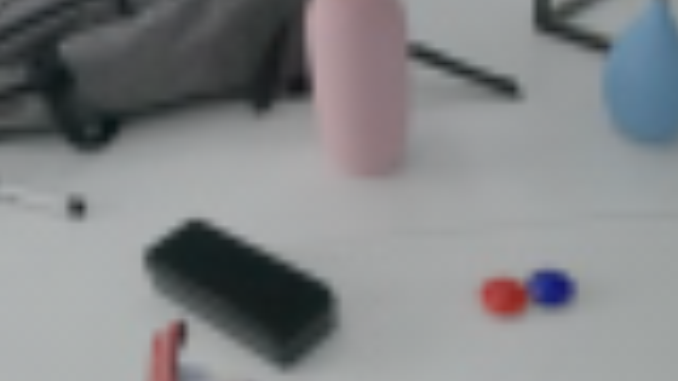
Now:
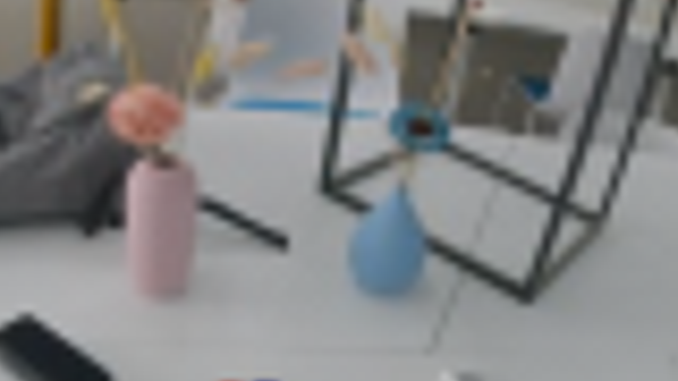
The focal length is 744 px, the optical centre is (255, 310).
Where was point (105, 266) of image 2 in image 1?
[291, 146]
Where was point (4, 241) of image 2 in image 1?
[149, 134]
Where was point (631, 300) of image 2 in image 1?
out of view
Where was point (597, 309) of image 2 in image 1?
out of view
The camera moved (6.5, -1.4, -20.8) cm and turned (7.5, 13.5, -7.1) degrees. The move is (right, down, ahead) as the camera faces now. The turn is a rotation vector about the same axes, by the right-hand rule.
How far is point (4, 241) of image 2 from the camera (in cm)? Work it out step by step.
In image 1: (149, 134)
Lens distortion: too large to triangulate
Depth by eye ≈ 86.3 cm
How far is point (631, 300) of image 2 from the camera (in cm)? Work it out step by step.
In image 1: out of view, so can't triangulate
Depth by eye ≈ 92.8 cm
